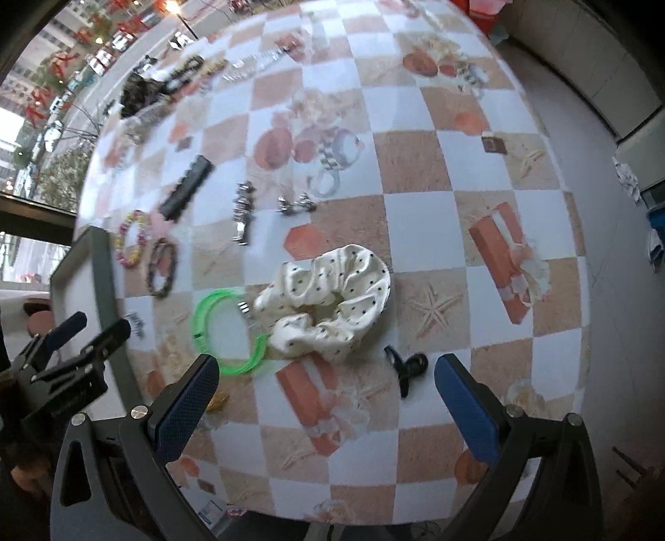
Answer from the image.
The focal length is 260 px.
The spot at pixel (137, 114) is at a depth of 250 millimetres.
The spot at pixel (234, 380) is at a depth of 219 millimetres.
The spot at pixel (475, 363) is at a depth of 179 millimetres.
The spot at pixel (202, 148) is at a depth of 245 millimetres.
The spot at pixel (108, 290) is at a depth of 250 millimetres.
